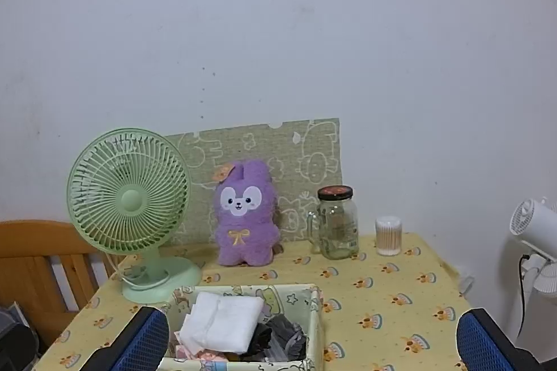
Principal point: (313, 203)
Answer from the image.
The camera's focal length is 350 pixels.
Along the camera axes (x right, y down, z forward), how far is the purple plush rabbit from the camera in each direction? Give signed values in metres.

-0.131, 0.049, 0.698

